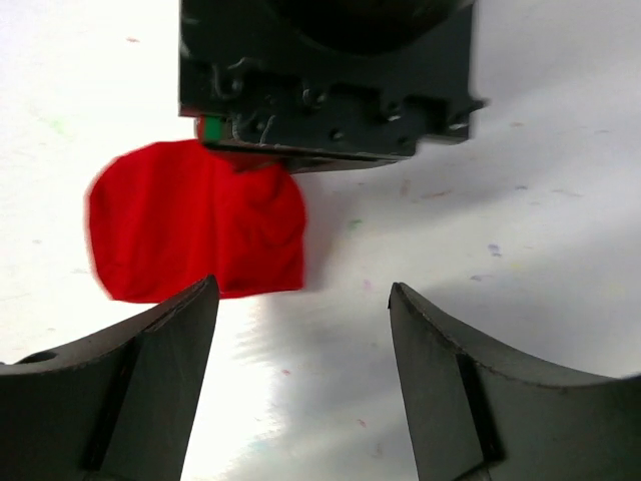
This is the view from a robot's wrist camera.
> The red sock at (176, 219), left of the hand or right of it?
left
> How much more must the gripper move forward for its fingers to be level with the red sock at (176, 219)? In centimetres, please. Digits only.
5.3
